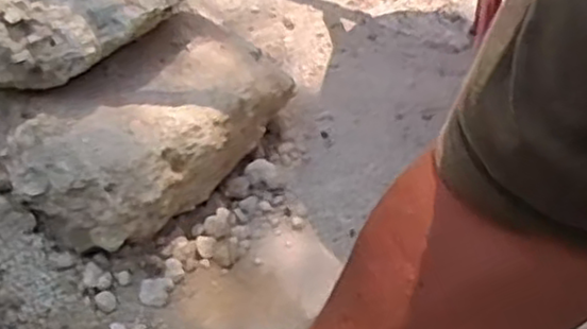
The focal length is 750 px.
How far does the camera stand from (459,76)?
4.116ft

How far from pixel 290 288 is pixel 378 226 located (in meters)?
0.612

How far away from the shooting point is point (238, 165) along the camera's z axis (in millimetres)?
1022

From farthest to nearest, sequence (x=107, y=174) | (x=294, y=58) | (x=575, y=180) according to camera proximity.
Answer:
(x=294, y=58)
(x=107, y=174)
(x=575, y=180)

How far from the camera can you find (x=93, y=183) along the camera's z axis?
81.5cm

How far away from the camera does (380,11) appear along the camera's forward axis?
1.346 m

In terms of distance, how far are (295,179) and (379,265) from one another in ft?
2.340

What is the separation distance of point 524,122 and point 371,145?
2.866ft

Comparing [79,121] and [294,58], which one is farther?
[294,58]

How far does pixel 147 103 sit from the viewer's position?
0.891m

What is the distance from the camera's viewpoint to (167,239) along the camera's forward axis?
0.939 metres

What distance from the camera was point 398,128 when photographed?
1176 millimetres

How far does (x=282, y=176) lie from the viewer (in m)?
1.049

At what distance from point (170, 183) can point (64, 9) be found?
8.85 inches

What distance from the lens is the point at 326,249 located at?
99.8 centimetres

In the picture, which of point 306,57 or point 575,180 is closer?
point 575,180

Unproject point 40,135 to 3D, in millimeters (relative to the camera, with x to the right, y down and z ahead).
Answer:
(-282, -32, 829)

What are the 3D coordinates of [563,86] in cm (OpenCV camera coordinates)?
(8.8, -2.5, 25.0)

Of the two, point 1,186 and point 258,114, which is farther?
point 258,114

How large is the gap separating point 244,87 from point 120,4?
0.189 meters

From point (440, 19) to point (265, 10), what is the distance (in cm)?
31.2

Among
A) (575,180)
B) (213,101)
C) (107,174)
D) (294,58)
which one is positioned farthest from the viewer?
(294,58)

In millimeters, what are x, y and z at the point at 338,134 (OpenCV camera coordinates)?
(68, -45, 1143)
